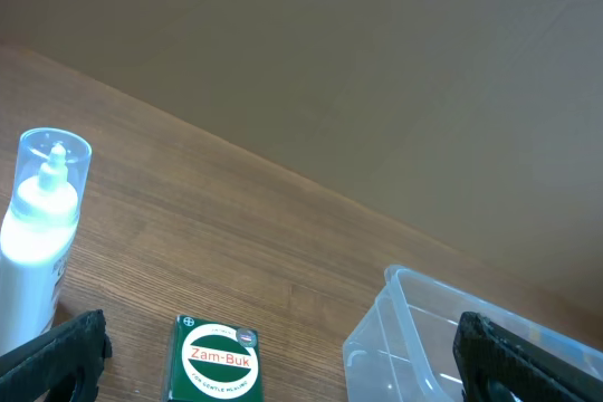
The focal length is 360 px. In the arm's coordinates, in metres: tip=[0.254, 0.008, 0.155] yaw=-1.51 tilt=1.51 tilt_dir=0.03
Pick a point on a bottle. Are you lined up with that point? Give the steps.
Bottle: pixel (40, 222)
Going straight down, the gripper lands: below the image
Gap right in the image ≈ -0.091 m
Gap up in the image ≈ 0.067 m
Image right, in the arm's axes = (cos(yaw), sin(yaw)) = (cos(-1.51), sin(-1.51)) = (0.061, -0.998)
Image up, in the arm's axes = (-sin(yaw), cos(yaw)) = (0.998, 0.061)
Move = gap right * image right + gap up * image up = -0.091 * (0.061, -0.998) + 0.067 * (0.998, 0.061) = (0.061, 0.095) m
Target = tip + move = (0.254, 0.008) + (0.061, 0.095) = (0.315, 0.103) m
Distance to move = sqrt(0.061^2 + 0.095^2) = 0.113 m
Lined up (within 0.02 m)? 0.113 >= 0.02, so no
